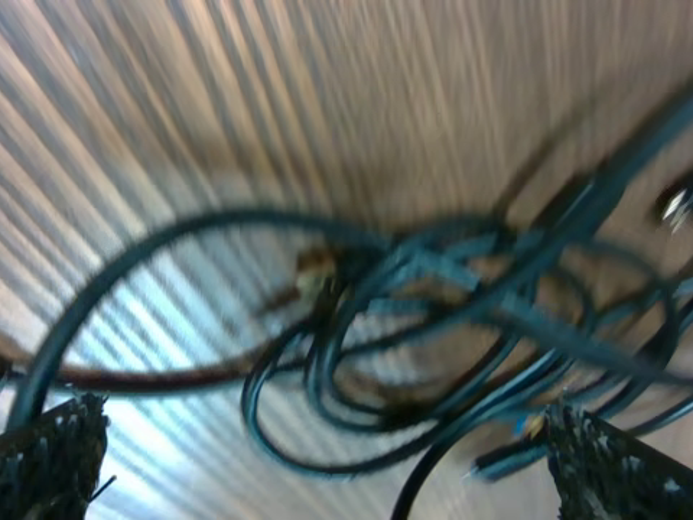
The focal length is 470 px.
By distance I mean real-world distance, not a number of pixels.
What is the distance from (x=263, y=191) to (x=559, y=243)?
0.312 feet

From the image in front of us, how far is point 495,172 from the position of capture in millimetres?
137

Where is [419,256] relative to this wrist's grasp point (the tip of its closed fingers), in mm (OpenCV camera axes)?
(25, -35, 45)

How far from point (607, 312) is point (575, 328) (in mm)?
14

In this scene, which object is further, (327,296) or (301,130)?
(327,296)

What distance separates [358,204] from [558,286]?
88 millimetres

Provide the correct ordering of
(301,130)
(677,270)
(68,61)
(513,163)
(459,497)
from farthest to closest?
(459,497), (677,270), (513,163), (301,130), (68,61)

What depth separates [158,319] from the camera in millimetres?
139

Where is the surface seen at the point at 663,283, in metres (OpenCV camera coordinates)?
(0.123, 0.009, 0.183)

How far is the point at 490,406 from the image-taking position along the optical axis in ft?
0.65

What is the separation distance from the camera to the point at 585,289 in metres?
0.17

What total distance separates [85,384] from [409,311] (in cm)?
10.8

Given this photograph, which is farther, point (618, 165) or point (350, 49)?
point (618, 165)

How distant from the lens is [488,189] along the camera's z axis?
14.0 cm

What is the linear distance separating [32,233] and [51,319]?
0.095 feet

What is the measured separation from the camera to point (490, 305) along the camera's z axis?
155 mm

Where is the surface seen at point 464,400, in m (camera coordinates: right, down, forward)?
(0.049, 0.059, 0.196)

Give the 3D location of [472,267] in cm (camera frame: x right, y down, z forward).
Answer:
(4.1, 0.3, 15.3)

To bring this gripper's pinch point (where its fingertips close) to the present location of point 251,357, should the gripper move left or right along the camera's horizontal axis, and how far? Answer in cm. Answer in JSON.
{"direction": "left", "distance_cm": 2.8}

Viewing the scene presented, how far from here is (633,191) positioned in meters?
0.15

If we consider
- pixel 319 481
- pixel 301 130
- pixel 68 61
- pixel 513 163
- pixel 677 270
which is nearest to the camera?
pixel 68 61

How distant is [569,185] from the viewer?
0.15m

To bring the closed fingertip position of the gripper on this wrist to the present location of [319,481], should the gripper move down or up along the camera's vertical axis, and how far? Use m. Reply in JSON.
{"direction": "down", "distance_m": 0.067}

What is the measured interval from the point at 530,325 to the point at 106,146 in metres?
0.14

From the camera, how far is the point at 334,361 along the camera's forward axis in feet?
0.52

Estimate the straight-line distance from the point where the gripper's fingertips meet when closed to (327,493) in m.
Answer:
0.14

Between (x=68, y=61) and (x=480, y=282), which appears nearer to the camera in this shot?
(x=68, y=61)
